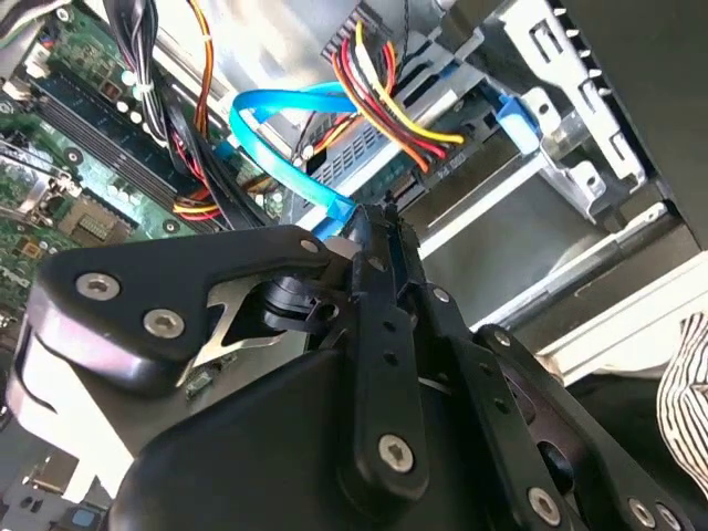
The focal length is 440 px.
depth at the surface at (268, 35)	26.9 cm
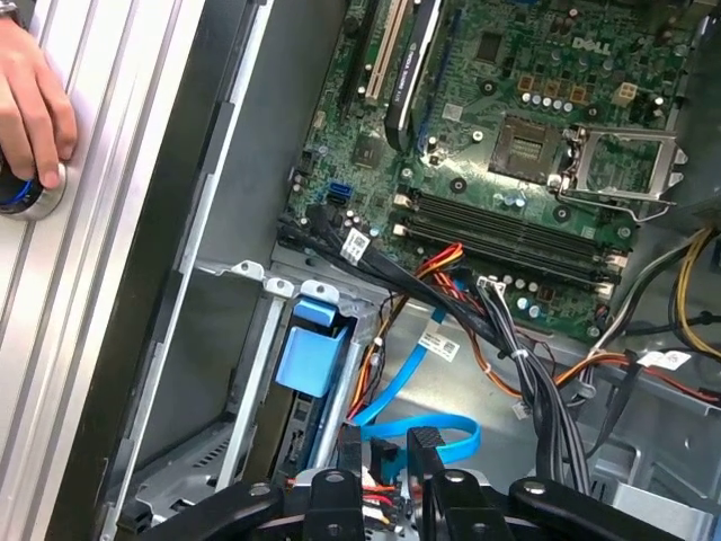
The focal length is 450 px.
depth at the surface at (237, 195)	25.9 cm
